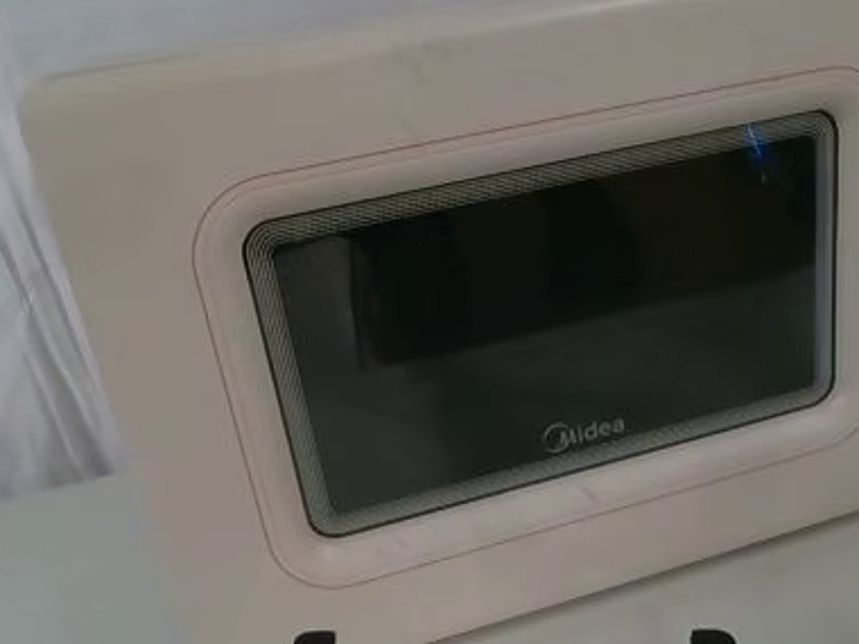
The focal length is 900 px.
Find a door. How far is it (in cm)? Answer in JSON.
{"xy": [545, 331], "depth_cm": 33.5}
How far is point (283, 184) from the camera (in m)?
0.282
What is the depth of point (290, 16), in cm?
58.0
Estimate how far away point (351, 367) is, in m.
0.316
